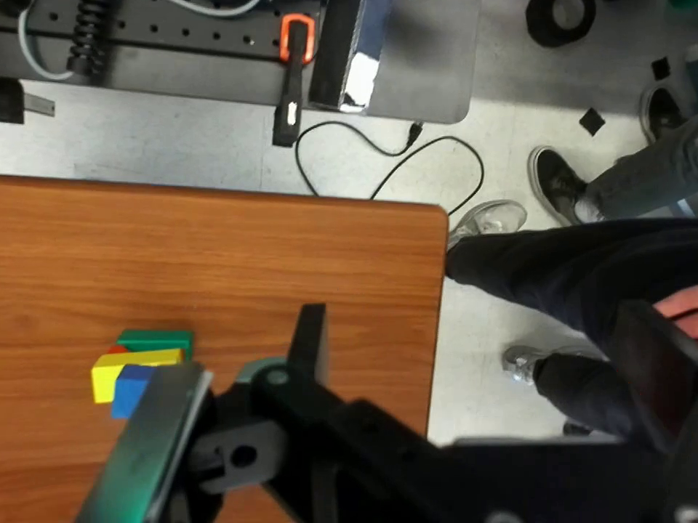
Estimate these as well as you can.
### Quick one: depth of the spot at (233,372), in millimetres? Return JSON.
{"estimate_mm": 517}

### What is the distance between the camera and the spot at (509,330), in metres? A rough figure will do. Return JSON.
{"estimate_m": 1.38}

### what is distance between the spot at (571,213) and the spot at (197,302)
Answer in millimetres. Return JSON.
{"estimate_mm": 1054}

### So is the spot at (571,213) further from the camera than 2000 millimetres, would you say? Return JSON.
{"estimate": false}

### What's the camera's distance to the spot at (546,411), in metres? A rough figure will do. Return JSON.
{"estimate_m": 1.44}

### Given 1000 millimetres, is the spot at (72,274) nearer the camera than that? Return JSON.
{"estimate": true}

